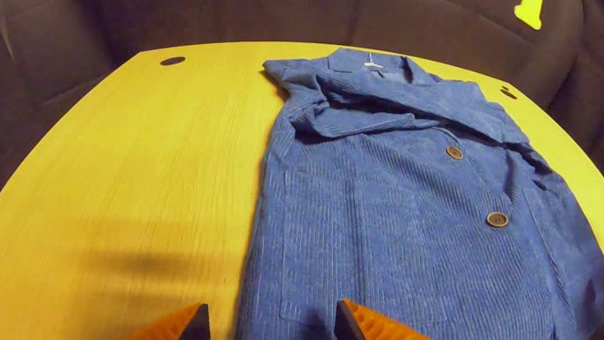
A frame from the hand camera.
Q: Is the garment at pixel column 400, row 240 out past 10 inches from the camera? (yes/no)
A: no
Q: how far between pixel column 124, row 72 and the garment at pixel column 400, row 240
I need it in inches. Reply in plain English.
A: My estimate is 25.0 inches.
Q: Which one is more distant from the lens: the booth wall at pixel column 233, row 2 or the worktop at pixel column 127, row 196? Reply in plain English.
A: The booth wall sits farther back.
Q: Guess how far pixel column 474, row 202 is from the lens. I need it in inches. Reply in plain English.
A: 8.6 inches from the camera.
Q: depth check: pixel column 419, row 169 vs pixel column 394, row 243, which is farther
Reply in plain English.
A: Probably pixel column 419, row 169.
